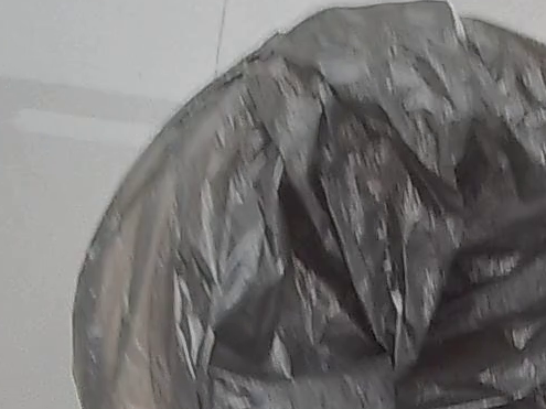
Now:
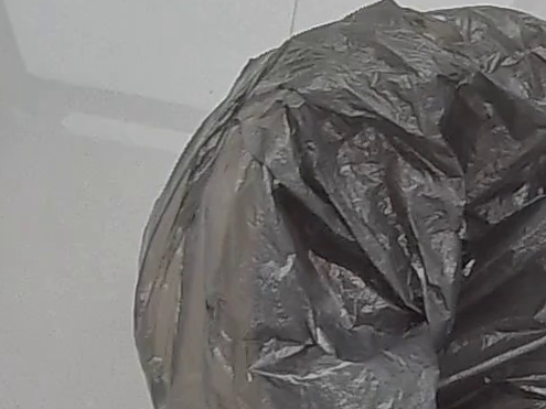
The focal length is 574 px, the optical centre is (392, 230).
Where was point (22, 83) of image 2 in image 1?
out of view
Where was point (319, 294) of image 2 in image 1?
moved
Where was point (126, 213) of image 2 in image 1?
[69, 210]
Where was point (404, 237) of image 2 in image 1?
moved
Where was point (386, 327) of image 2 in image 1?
moved
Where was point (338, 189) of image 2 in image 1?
moved
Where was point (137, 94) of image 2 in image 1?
[75, 86]
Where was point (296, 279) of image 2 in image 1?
moved
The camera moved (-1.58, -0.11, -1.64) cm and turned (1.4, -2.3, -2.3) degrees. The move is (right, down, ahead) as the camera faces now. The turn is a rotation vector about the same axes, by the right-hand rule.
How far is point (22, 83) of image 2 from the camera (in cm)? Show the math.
In image 1: out of view, so can't triangulate
Depth by eye ≈ 34.5 cm
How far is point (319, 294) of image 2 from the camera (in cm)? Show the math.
In image 1: it moved, so can't triangulate
Depth by eye ≈ 18.6 cm
